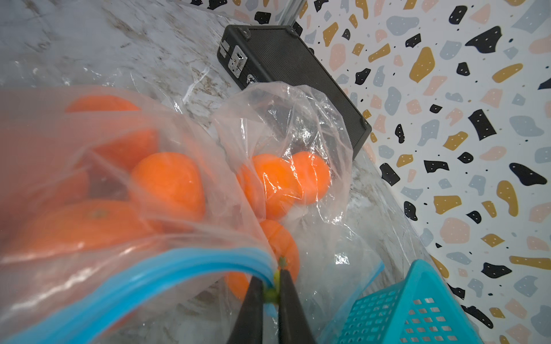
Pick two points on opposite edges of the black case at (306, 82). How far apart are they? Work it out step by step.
Physical span ~ 32.5 cm
Edges: (224, 32), (363, 117)
Span in pixels = sqrt((363 - 224)**2 + (117 - 32)**2) = 163 px
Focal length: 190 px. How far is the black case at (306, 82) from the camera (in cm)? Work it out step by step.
Distance from the camera = focal length * physical span / span in pixels = 190 * 32.5 / 163 = 37.9 cm
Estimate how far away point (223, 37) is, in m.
0.324
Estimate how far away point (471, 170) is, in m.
0.406
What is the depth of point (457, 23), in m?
0.373
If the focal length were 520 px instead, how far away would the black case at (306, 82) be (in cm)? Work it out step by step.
Distance from the camera = focal length * physical span / span in pixels = 520 * 32.5 / 163 = 103.7 cm
